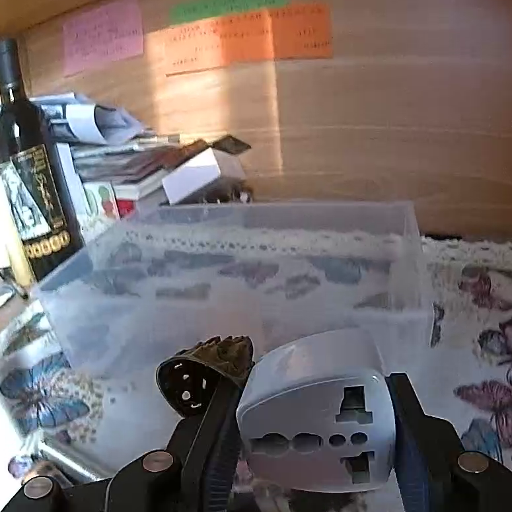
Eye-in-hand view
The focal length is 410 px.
From the camera's point of view, is the dark wine bottle or the small white adapter farther away?
(A) the dark wine bottle (B) the small white adapter
Answer: (A)
Any idea how wide the small white adapter is?
(A) 0.037 m (B) 0.069 m (C) 0.010 m (D) 0.019 m
Answer: (A)
How far is it from the small white adapter at pixel 316,415 over to the dark wine bottle at pixel 23,145?
(A) 0.405 m (B) 0.041 m (C) 0.088 m (D) 0.189 m
Answer: (A)
